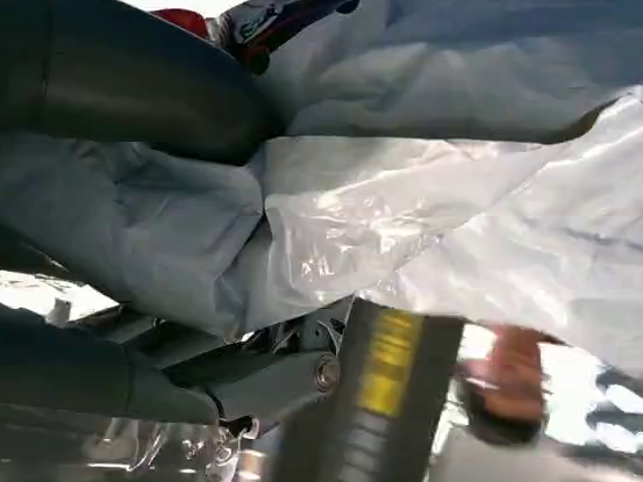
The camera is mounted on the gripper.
What's the z-distance of the surface at (345, 400) from the camera (cm)? Say it as you would aloud.
Thirty-four centimetres
distance the surface at (407, 351) and the surface at (359, 335)
Report lengths in cm. Say it as you would aloud.
Three centimetres
Say the depth of the surface at (333, 469). Report lengths in cm. Say it as you would aloud.
Thirty-five centimetres
Find the distance between the surface at (430, 427) and the camera. Report lengths in cm. Say it as you would aloud.
Thirty-five centimetres
How far off is the surface at (359, 335) from whoever took this picture (cm)? Say it as you would aloud.
Thirty-four centimetres
